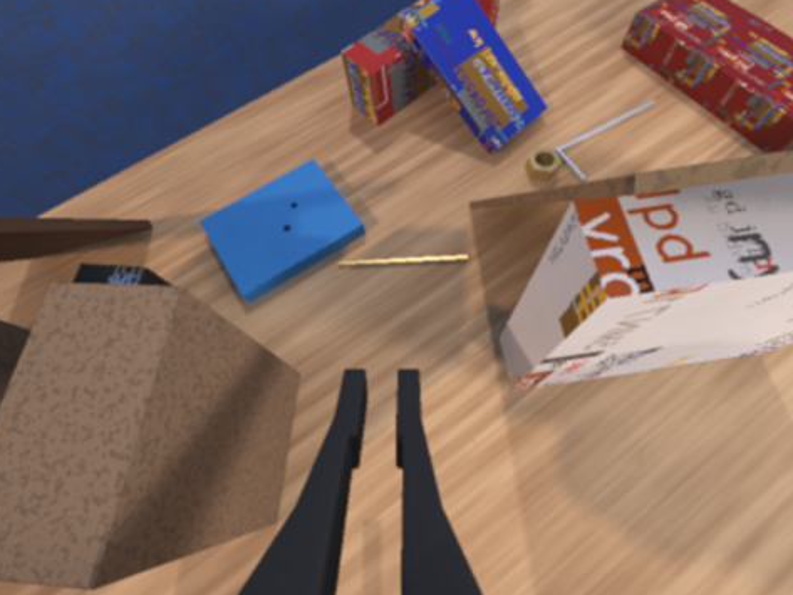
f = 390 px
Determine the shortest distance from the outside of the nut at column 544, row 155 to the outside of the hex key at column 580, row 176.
0.6 cm
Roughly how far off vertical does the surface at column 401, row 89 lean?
0°
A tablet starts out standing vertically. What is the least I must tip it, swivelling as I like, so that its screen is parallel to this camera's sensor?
66°
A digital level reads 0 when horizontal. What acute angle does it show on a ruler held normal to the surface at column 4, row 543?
90°
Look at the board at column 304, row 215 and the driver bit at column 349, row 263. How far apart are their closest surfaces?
0.9 cm
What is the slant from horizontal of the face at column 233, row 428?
90°
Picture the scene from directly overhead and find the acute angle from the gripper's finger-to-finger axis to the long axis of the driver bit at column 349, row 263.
1°
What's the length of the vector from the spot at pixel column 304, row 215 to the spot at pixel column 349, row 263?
4.5 cm
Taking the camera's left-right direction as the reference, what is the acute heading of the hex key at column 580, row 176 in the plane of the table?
29°
